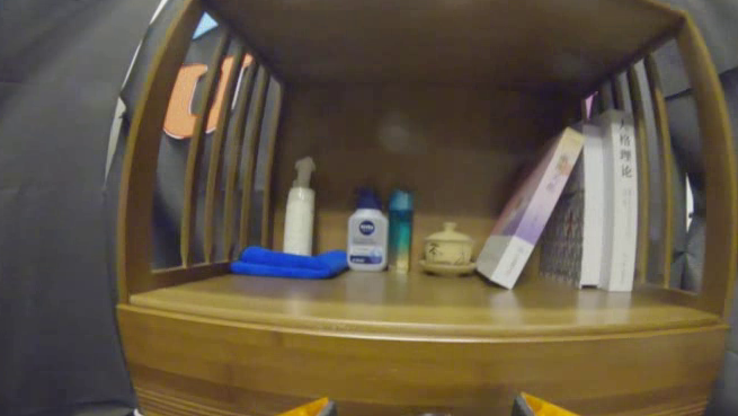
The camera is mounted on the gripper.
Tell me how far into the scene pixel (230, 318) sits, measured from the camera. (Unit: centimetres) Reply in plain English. Close to 27.0 cm.
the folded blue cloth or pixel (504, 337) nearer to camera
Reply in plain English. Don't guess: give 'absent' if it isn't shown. Pixel (504, 337) sits closer.
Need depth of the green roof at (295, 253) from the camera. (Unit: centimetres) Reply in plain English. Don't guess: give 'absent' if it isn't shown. absent
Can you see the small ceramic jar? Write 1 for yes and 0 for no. 1
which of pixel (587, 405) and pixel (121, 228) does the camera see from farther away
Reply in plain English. Pixel (121, 228) is deeper.
